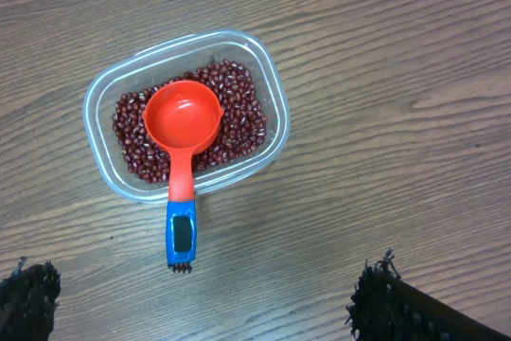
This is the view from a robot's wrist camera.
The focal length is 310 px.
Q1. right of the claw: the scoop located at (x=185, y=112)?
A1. No.

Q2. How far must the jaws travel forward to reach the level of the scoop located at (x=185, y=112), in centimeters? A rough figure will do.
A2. About 20 cm.

